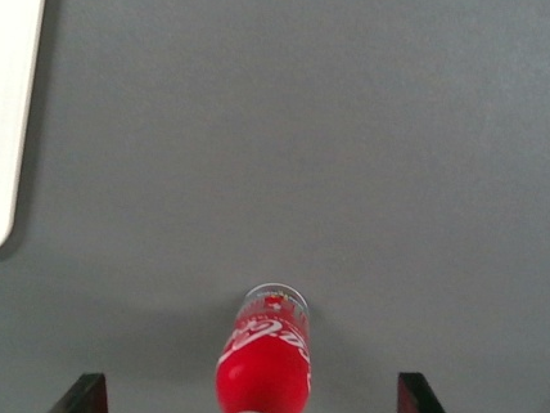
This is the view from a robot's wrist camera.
- So how far away from us is the spot at pixel <321, 390> in this picture (m)?
- 0.380m
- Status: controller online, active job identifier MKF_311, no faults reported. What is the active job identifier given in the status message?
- MKF_311
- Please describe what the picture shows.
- The picture shows a red Coca-Cola container on a plain grey surface, with dark gripper fingers at the bottom edge and part of a white object at the left edge.
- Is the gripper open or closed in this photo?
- The gripper is open.
- From the camera, how far is the bottle seen at <262, 395> (m)?
- 0.231m
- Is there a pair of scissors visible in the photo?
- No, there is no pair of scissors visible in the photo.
